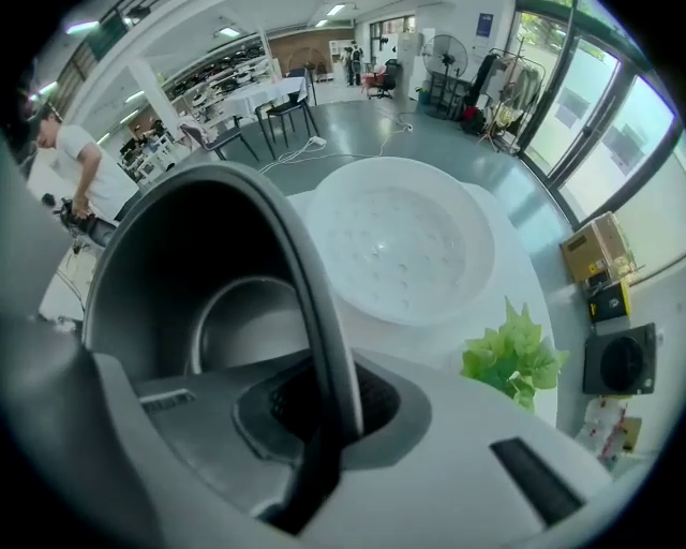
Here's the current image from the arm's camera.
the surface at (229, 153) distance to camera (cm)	171.9
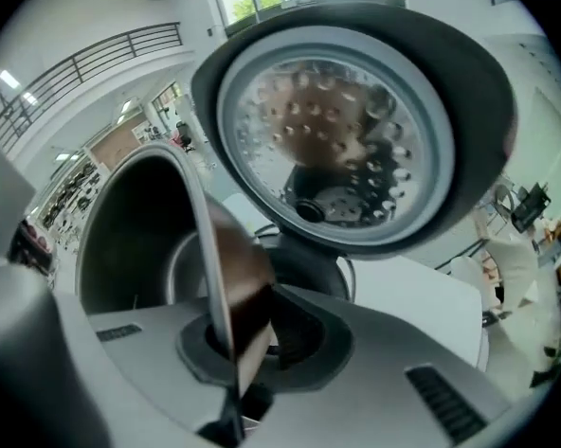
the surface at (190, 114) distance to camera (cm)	301.0
